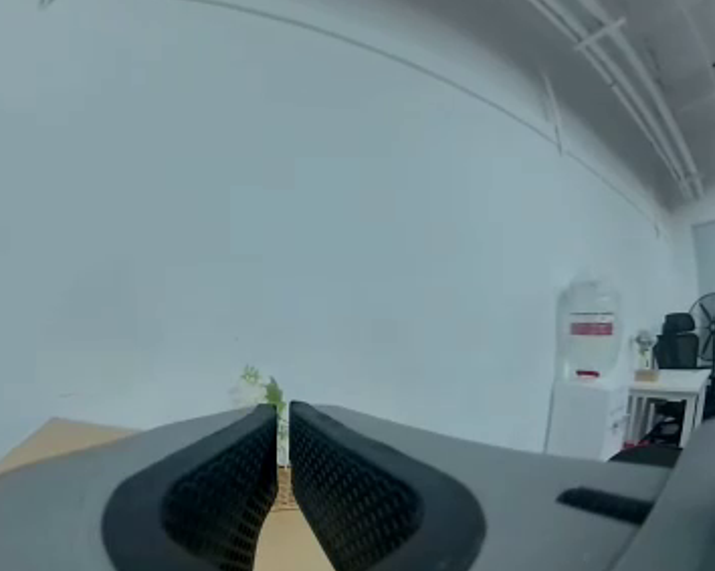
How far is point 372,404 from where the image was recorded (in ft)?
2.904

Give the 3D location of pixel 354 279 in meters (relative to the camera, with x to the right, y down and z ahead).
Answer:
(-0.008, -0.017, 0.886)

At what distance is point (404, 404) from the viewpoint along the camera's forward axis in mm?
945

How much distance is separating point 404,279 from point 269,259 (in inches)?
17.04

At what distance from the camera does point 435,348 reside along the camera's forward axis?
1023mm

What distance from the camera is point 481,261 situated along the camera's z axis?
3.857 feet

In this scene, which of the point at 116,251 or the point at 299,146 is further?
the point at 299,146

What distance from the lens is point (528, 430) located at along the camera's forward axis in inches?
51.26

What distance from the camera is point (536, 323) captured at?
1.348 metres

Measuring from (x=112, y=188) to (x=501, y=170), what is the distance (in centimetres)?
148.9

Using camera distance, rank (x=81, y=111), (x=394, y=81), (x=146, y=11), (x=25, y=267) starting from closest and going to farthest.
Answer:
(x=25, y=267) → (x=81, y=111) → (x=146, y=11) → (x=394, y=81)

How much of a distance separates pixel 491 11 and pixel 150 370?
9.084ft

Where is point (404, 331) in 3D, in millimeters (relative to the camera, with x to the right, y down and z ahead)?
(146, 142, 964)

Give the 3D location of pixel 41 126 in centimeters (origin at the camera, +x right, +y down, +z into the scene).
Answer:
(-79.3, -41.3, 44.9)

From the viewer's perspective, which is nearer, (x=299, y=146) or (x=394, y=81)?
(x=299, y=146)

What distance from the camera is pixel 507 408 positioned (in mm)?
1218

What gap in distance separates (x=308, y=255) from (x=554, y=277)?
1.280 metres

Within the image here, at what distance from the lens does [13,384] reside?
0.412 m

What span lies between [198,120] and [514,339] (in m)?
1.378

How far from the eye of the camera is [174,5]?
0.638m

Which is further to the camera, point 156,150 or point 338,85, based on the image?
point 338,85

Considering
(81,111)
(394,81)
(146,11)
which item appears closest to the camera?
(81,111)

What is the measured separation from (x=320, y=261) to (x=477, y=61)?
57.27 inches
